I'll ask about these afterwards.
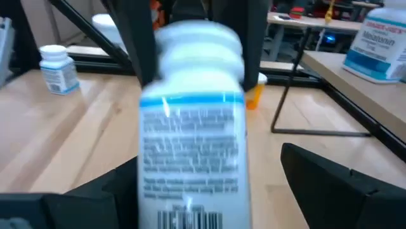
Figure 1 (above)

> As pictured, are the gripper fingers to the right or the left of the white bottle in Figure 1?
Right
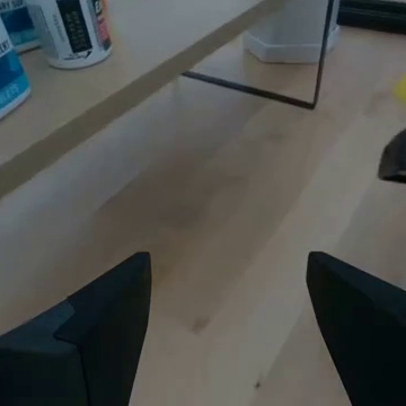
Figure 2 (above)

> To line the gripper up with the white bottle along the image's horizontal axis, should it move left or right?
Left
